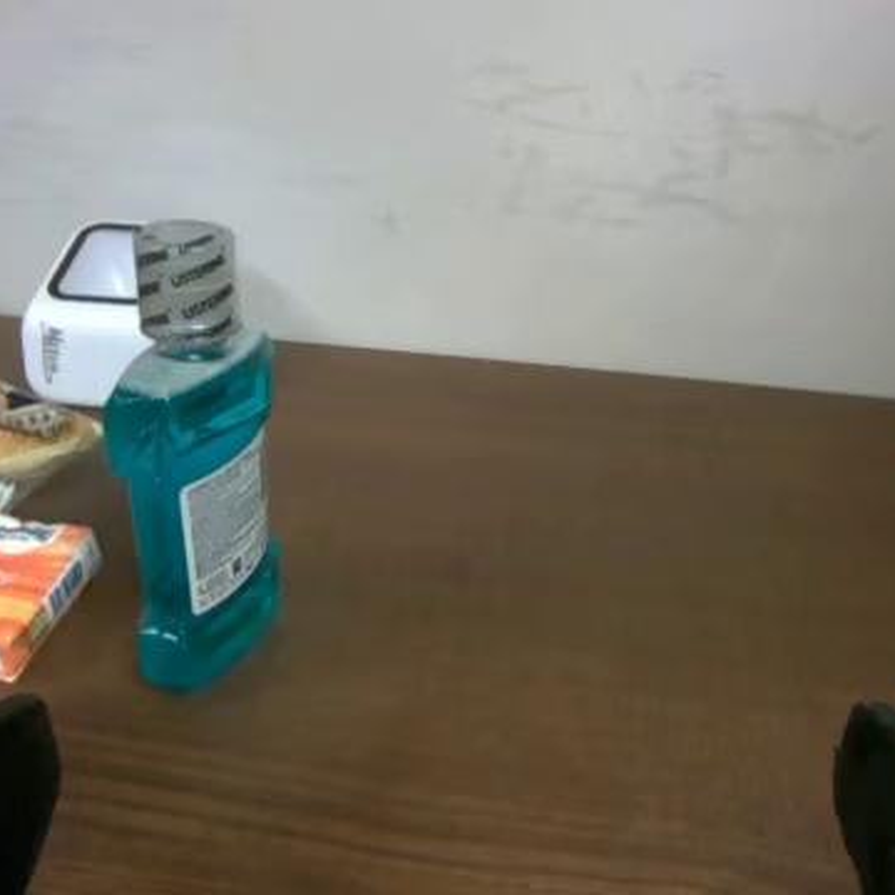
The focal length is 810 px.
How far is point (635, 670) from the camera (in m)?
0.35
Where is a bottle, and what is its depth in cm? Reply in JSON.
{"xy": [192, 396], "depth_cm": 26.3}
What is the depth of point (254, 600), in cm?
33.3
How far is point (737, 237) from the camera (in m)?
0.57
